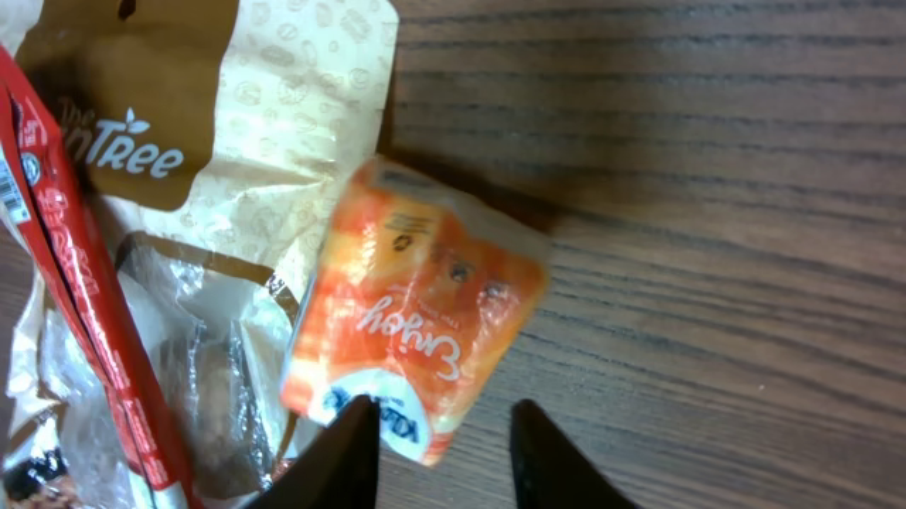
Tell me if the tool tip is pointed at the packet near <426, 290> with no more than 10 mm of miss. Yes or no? no
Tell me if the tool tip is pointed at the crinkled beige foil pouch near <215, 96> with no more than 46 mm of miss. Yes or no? no
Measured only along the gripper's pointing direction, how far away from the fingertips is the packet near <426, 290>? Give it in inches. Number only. 0.5
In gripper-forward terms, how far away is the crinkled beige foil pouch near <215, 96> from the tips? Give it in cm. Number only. 5.4
